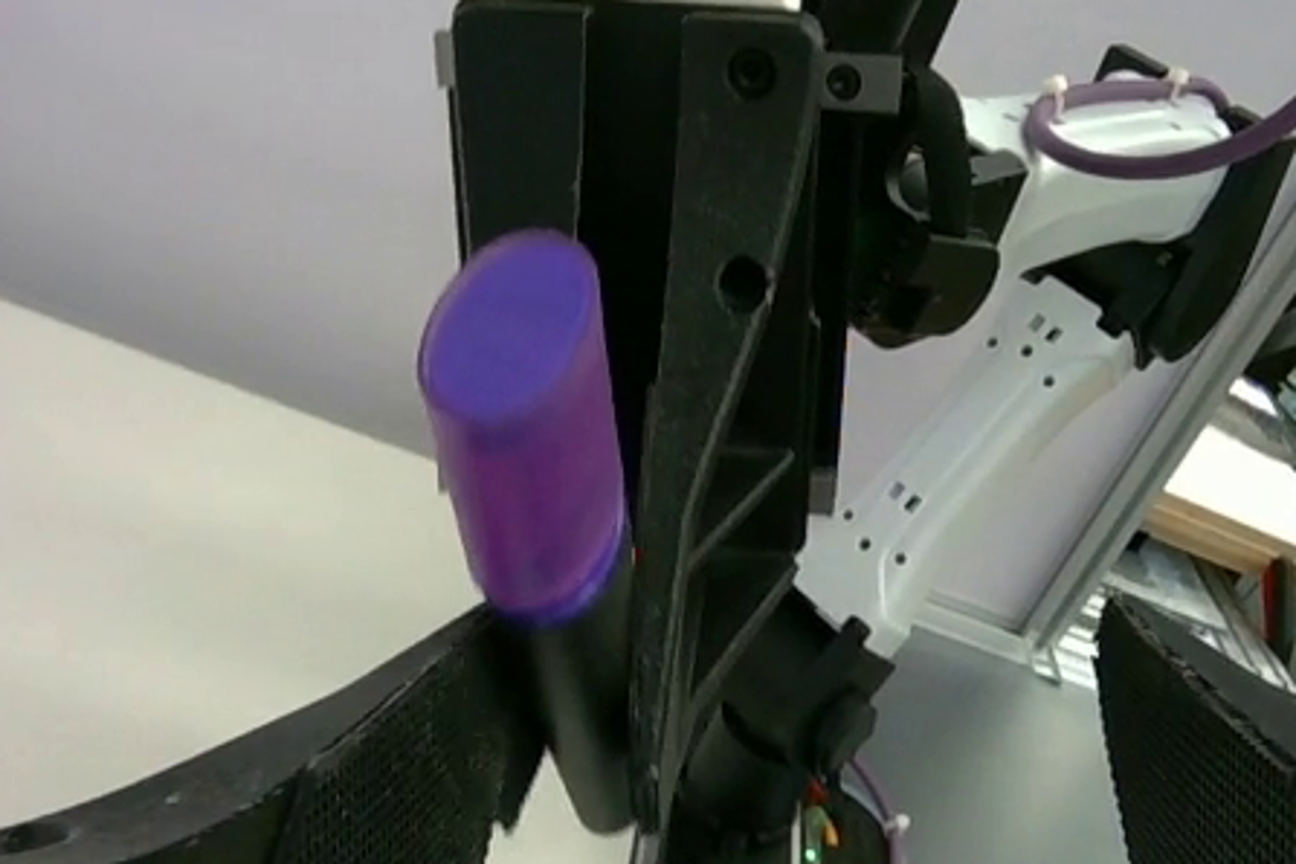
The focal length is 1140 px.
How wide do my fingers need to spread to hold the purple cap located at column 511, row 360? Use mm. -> Best guess: 19 millimeters.
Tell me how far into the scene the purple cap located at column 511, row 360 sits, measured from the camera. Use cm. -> Around 11 centimeters.
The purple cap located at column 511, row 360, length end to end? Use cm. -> It's about 4 centimeters long.
